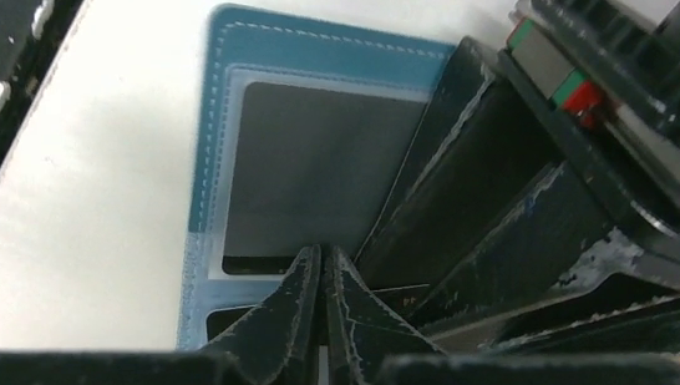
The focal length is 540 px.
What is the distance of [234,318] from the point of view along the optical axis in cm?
15.5

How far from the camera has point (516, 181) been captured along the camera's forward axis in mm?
133

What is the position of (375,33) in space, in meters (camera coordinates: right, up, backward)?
(0.009, 0.042, -0.142)

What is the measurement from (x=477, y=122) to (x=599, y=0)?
1.38 inches

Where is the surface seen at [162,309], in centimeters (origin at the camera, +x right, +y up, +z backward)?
(-4.9, -3.2, -14.7)

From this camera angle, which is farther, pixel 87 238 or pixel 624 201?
pixel 87 238

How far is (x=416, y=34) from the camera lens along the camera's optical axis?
0.146 metres

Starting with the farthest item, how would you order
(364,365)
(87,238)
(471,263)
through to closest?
1. (87,238)
2. (471,263)
3. (364,365)

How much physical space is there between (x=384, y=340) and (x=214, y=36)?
0.085 metres

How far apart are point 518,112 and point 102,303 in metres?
0.116

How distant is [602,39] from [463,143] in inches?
1.43

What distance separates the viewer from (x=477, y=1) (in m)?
0.149

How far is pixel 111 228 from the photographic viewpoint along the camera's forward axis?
0.136 metres

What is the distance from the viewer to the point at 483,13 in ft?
0.494

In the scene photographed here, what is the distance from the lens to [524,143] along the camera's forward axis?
0.420 ft

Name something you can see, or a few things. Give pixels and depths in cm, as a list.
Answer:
- card holder (214, 145): 13.8 cm

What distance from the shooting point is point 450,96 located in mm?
138

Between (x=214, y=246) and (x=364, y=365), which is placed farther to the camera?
(x=214, y=246)
